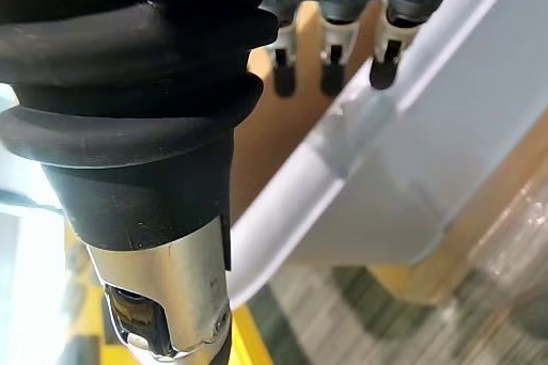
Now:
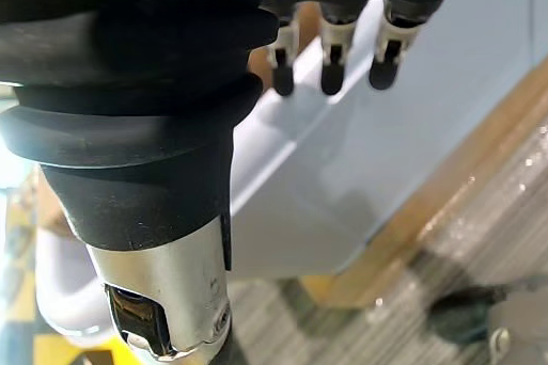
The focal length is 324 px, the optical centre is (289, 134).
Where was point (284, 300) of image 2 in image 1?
[346, 303]
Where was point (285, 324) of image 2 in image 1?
[351, 328]
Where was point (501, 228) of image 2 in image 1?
out of view
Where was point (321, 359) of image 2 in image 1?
[394, 362]
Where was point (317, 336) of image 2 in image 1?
[388, 339]
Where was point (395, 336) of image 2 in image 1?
[477, 334]
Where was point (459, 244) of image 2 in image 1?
[540, 230]
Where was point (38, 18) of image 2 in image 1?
on the gripper
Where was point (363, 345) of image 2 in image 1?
[441, 345]
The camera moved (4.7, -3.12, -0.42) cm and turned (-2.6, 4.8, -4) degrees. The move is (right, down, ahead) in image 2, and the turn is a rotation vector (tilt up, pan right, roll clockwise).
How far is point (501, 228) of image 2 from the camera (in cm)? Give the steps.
Match in image 1: out of view, so can't triangulate
Estimated depth ≈ 50.7 cm
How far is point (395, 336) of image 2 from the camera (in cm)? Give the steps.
Match in image 1: (477, 334)
Lens distortion: small
Without the rotation = (477, 334) rotated by (2.6, -4.8, 4) degrees = (425, 317)
Disparity in x = 425 − 395 = 30 px
Pixels from centre = 425 − 289 = 136 px
Depth = (focal length × move right − pixels from centre × move ahead) ÷ disparity = (324 × 4.7 − 136 × (-0.42)) ÷ 30 = (1522.8 − (-57.12)) ÷ 30 = 1579.92 ÷ 30 = 52.7 cm
